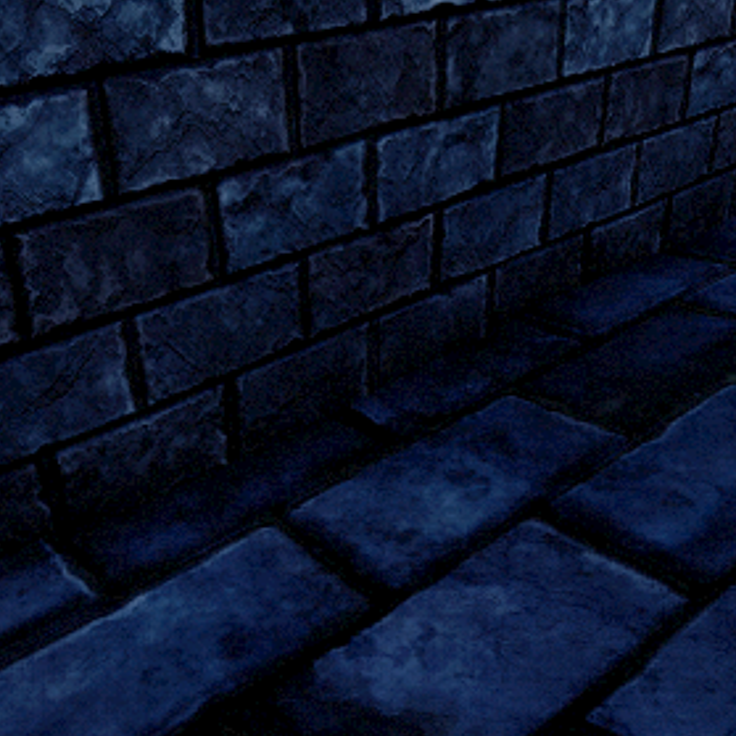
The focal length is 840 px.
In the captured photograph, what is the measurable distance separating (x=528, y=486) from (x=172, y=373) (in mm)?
647

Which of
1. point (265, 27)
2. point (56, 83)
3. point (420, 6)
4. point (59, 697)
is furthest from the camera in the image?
point (420, 6)

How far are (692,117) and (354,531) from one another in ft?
5.38

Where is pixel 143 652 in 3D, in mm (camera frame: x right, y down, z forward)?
(-318, 401, 1145)

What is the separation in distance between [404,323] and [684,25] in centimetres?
109

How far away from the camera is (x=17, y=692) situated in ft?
3.50

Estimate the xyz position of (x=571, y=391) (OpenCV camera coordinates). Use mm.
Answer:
(407, 51, 1878)

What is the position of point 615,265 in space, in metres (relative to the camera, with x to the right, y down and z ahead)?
(0.63, -0.27, 2.41)

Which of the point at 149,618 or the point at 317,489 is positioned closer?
the point at 149,618

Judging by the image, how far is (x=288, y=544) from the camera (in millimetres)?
1382

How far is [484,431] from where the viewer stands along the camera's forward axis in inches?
66.6

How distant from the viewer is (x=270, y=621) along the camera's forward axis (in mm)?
1219

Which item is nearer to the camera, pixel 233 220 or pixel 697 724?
pixel 697 724

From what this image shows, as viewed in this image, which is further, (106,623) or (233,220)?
(233,220)

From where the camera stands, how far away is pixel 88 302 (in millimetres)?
1284

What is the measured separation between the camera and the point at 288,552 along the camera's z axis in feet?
4.47

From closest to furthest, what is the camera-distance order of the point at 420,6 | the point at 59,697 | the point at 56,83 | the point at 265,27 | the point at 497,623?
the point at 59,697 < the point at 56,83 < the point at 497,623 < the point at 265,27 < the point at 420,6

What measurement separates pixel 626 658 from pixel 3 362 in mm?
976

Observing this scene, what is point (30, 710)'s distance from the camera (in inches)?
41.0

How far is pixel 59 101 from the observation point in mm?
1151

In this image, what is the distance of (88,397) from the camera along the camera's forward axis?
4.39 feet

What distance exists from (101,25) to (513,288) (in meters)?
1.22

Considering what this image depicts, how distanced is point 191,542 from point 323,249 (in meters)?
0.60
